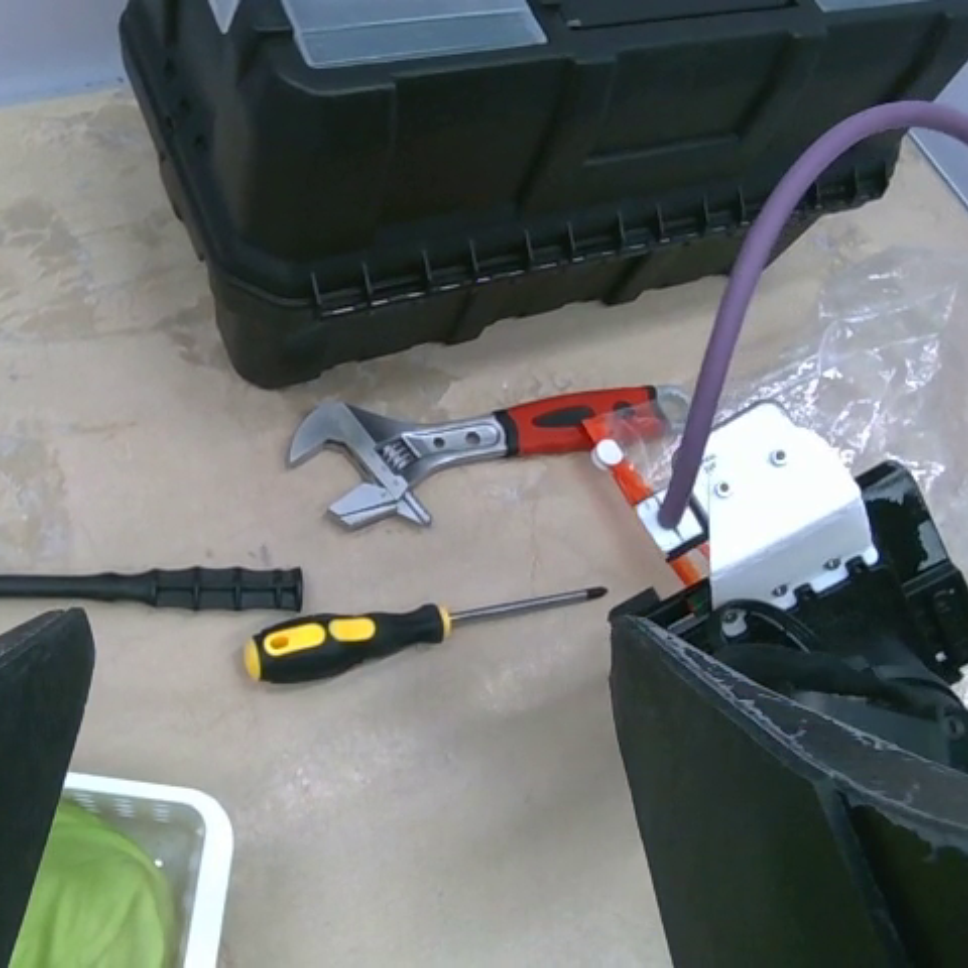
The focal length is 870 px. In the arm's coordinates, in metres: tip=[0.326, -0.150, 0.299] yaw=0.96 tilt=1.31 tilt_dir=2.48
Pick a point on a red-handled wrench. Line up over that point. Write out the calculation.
Red-handled wrench: at (400, 452)
Going straight down, the gripper lands at: (255, 818)
Gap right in the image ≈ 0.065 m
Gap up in the image ≈ 0.191 m
Image right, in the arm's axes = (cos(yaw), sin(yaw)) = (cos(0.96), sin(0.96)) = (0.574, 0.819)
Image up, in the arm's axes = (-sin(yaw), cos(yaw)) = (-0.819, 0.574)
Move = gap right · image right + gap up · image up = 0.065 · (0.574, 0.819) + 0.191 · (-0.819, 0.574) = (-0.119, 0.163) m
New position = tip + move = (0.326, -0.150) + (-0.119, 0.163) = (0.207, 0.013) m
Distance to move = √((-0.119)² + 0.163²) = 0.202 m
Lined up to begin with (within 0.02 m)? 0.202 ≥ 0.02, so no
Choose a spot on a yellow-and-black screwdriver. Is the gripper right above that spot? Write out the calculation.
Yellow-and-black screwdriver: at (311, 646)
Going straight down, the gripper lands at: (255, 818)
Gap right in the image ≈ 0.019 m
Gap up in the image ≈ 0.073 m
Image right, in the arm's axes = (cos(yaw), sin(yaw)) = (cos(0.96), sin(0.96)) = (0.574, 0.819)
Image up, in the arm's axes = (-sin(yaw), cos(yaw)) = (-0.819, 0.574)
Move = gap right · image right + gap up · image up = 0.019 · (0.574, 0.819) + 0.073 · (-0.819, 0.574) = (-0.049, 0.057) m
New position = tip + move = (0.326, -0.150) + (-0.049, 0.057) = (0.277, -0.093) m
Distance to move = √((-0.049)² + 0.057²) = 0.075 m
Lined up (within 0.02 m)? 0.075 ≥ 0.02, so no
